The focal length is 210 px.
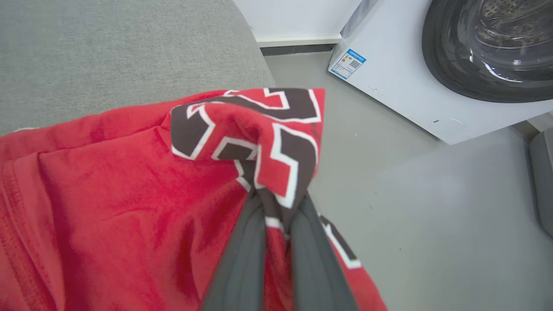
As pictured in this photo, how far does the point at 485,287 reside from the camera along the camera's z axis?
621 mm

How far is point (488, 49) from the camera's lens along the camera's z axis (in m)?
0.468

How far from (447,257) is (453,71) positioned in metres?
0.549

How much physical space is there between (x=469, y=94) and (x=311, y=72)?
0.461 meters

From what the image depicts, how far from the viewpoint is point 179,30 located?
0.750 feet

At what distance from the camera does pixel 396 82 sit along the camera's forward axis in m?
0.670

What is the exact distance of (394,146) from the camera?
0.740m

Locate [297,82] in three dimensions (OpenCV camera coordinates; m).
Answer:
(0.073, -0.241, 0.712)

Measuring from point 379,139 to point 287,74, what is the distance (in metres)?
0.390

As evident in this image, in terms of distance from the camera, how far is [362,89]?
74.0cm

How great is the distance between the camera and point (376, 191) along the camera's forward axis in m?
0.643

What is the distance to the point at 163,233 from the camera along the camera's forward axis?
0.135m

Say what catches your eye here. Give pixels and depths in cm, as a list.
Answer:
- white washing machine (432, 64): 55.2 cm
- pale floor (432, 207): 68.6 cm

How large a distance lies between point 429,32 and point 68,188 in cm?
70.9

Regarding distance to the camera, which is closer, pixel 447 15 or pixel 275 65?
pixel 447 15

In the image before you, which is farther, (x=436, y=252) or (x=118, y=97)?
(x=436, y=252)

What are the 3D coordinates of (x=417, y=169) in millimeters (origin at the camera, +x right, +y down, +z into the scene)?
(499, 58, 730)

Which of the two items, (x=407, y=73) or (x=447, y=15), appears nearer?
(x=447, y=15)
